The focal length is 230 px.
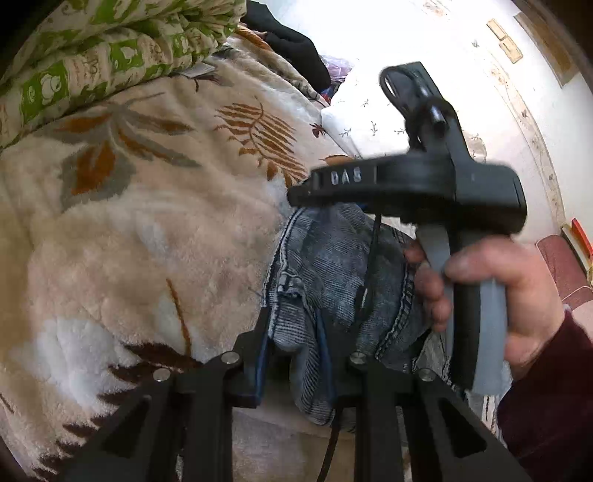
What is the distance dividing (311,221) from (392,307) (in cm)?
7.6

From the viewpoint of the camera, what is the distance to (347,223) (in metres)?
0.158

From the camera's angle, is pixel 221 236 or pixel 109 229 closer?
pixel 109 229

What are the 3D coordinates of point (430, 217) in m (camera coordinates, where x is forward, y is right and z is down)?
(0.110, 0.076, -0.021)

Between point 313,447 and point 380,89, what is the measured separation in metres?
0.470

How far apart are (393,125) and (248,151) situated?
269 millimetres

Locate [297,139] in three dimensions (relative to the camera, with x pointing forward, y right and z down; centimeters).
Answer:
(26.8, 0.5, -14.9)

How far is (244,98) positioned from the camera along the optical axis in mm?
246

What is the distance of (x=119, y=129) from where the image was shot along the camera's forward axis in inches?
4.43

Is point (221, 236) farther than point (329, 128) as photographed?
No

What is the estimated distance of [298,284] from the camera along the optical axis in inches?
4.53

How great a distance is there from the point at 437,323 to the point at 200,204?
6.38 inches

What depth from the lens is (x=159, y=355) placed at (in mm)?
82

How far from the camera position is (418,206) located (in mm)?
96

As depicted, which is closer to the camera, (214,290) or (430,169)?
(430,169)

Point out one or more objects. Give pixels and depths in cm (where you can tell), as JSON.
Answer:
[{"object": "rolled green-and-cream quilt", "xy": [93, 56]}, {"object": "fleecy leaf-print blanket", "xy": [148, 241], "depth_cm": 10.3}, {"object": "blue denim pants", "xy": [334, 267], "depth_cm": 13.2}, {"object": "maroon sleeve", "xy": [549, 389]}]

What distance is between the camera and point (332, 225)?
15.3 cm

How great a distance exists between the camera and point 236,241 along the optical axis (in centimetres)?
13.9
